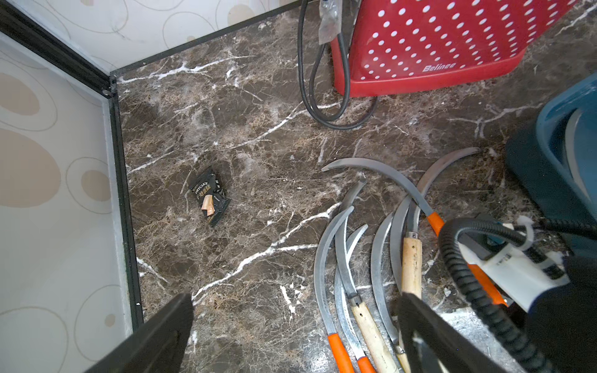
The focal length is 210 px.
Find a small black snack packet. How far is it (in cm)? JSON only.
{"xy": [208, 189], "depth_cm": 32.9}
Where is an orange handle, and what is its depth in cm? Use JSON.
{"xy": [340, 355], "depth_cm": 27.9}
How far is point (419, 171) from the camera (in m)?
0.322
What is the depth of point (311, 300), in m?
0.304
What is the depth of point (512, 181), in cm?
30.5
